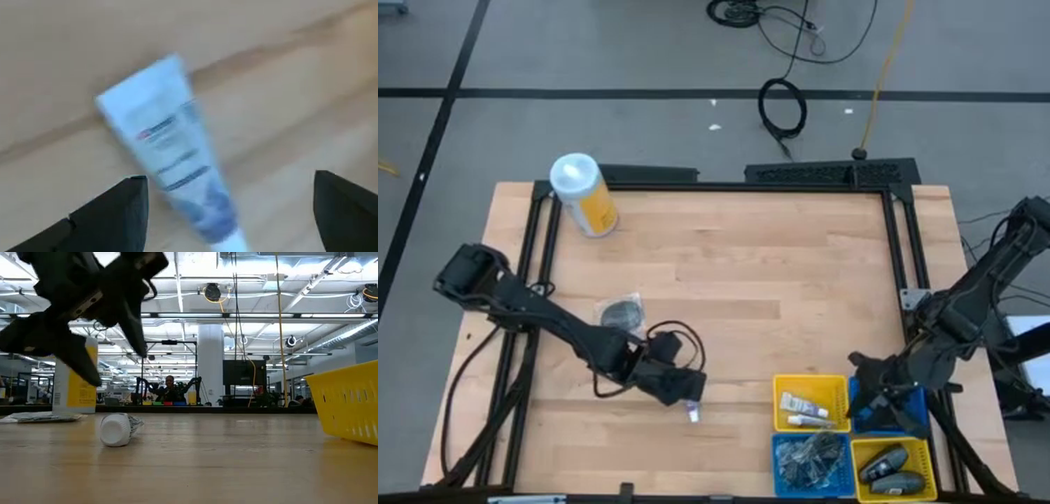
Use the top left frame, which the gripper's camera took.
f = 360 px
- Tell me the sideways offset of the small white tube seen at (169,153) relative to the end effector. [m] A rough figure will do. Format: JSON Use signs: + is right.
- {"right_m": -0.02}
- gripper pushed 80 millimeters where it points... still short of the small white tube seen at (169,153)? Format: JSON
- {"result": false}
